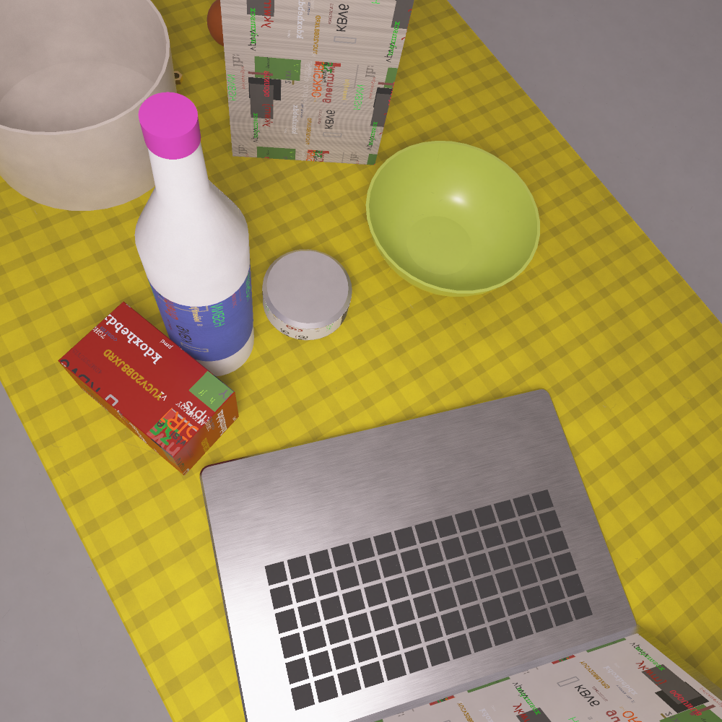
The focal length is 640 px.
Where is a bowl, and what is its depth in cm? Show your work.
Position in the image: (452, 218)
Endpoints: (367, 218), (538, 218)
Size in the image = 538 - 367 = 171 px
Real size ~ 17.2 cm
Depth = focal length * real size / size in the image = 640 * 17.2 / 171 = 64.4 cm
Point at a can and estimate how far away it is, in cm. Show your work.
Position in the image: (306, 294)
Endpoints: (307, 249), (307, 339)
Size in the image = 339 - 249 = 90 px
Real size ~ 8.8 cm
Depth = focal length * real size / size in the image = 640 * 8.8 / 90 = 62.6 cm
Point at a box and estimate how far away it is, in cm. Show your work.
Position in the image: (152, 387)
Endpoints: (89, 332), (216, 440)
Size in the image = sqrt((216 - 89)**2 + (440 - 332)**2) = 167 px
Real size ~ 13.8 cm
Depth = focal length * real size / size in the image = 640 * 13.8 / 167 = 52.9 cm
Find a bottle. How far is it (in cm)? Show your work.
Position in the image: (193, 242)
Endpoints: (139, 252), (243, 215)
Size in the image = sqrt((243 - 139)**2 + (252 - 215)**2) = 110 px
Real size ~ 7.3 cm
Depth = focal length * real size / size in the image = 640 * 7.3 / 110 = 42.5 cm
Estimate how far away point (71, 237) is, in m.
0.632
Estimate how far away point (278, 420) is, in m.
0.594
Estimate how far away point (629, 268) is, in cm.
70.8
